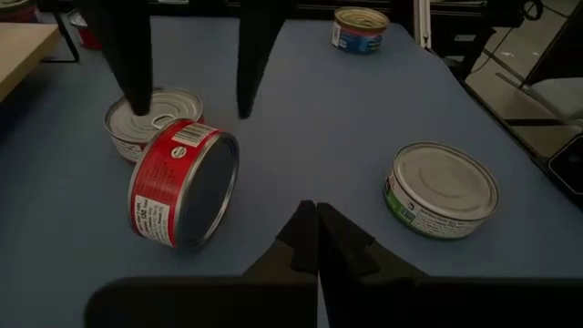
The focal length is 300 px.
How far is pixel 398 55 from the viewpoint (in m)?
0.455

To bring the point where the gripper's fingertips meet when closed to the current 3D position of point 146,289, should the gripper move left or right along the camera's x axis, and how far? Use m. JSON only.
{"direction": "left", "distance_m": 0.028}

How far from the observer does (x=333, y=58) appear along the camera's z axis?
430mm

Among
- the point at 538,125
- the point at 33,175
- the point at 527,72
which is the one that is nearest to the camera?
the point at 33,175

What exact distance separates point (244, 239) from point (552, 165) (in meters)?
0.302

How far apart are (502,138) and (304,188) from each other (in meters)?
0.243

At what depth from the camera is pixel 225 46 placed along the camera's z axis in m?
0.436

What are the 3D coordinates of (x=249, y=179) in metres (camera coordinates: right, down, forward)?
(-0.039, 0.011, 0.262)

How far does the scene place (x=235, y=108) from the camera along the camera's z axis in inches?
13.03

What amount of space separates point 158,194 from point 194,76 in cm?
24.5

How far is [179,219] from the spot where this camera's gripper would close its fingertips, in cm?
9.7

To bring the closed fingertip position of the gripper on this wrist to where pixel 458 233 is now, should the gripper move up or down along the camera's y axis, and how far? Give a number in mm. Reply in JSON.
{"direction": "down", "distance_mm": 33}

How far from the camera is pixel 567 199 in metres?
0.274

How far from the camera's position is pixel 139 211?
0.560ft

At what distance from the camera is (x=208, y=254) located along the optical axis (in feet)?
0.692

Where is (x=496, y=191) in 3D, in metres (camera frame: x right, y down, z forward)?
(0.161, 0.020, 0.231)

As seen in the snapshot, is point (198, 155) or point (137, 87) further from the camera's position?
point (198, 155)

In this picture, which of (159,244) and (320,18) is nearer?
(159,244)

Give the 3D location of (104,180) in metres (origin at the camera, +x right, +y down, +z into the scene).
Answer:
(-0.160, 0.012, 0.248)

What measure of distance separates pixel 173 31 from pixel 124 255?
14.86 inches

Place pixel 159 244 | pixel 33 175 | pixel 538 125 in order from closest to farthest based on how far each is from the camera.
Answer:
pixel 159 244 → pixel 33 175 → pixel 538 125

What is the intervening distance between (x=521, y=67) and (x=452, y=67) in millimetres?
2422

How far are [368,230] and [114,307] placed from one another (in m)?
0.218

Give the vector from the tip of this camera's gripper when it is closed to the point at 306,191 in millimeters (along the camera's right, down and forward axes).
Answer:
(1, 3, 148)

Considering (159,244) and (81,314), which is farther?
(159,244)

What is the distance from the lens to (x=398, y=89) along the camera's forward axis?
0.384m

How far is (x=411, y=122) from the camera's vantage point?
33.8 centimetres
